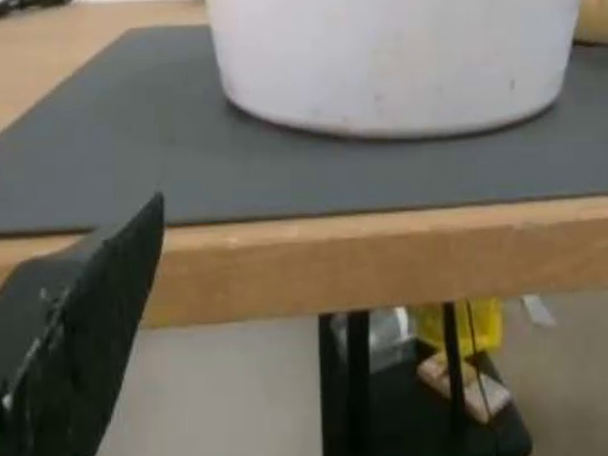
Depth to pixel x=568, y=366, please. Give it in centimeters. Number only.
154.5
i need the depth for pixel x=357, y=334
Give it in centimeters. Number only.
123.6
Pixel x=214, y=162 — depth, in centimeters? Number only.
27.2
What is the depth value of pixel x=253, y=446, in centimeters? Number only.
104.2
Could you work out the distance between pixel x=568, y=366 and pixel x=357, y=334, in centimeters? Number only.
68.7
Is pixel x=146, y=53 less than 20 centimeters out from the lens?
No.
